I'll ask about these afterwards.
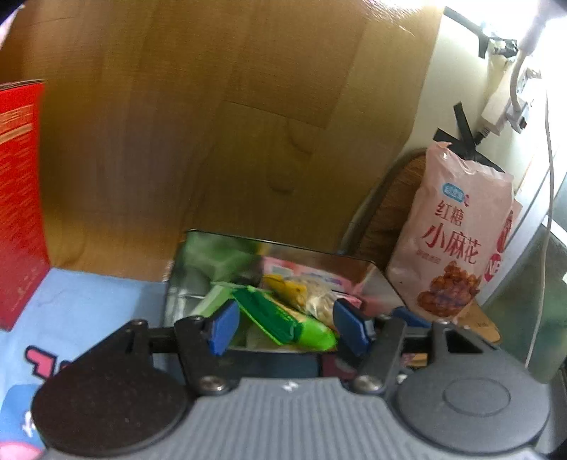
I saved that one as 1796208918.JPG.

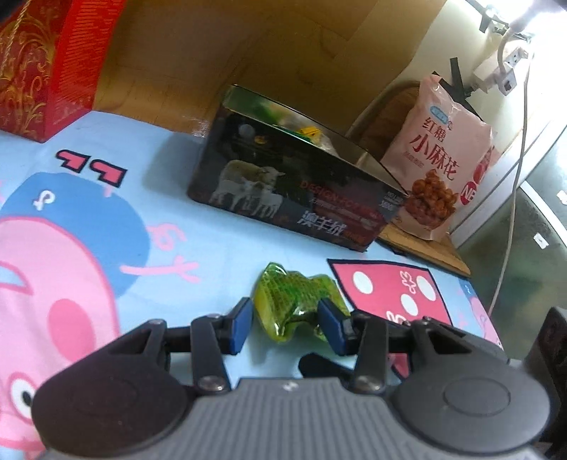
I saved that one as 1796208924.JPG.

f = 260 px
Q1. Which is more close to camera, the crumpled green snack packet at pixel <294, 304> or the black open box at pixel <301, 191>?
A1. the crumpled green snack packet

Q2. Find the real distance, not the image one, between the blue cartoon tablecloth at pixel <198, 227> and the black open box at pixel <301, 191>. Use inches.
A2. 3.5 in

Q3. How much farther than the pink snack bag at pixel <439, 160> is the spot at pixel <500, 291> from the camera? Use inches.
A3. 5.2 in

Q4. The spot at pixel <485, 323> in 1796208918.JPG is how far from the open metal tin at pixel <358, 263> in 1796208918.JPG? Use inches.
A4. 13.5 in

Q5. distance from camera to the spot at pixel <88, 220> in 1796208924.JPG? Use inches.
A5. 5.4 in

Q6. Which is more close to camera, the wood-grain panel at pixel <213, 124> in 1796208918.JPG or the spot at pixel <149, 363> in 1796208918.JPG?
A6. the spot at pixel <149, 363> in 1796208918.JPG

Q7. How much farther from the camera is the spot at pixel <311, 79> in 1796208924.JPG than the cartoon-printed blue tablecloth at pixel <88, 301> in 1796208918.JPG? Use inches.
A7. 3.9 in

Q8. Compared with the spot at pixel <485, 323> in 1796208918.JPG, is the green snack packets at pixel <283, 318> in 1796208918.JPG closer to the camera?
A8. yes

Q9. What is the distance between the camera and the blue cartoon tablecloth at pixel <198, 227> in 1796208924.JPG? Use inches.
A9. 7.4 in

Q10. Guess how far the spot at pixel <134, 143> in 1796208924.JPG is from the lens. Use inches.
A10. 8.4 in

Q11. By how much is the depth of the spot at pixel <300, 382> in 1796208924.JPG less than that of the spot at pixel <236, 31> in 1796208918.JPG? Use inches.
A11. 3.6 in

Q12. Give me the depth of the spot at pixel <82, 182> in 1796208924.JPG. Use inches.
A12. 5.9 in

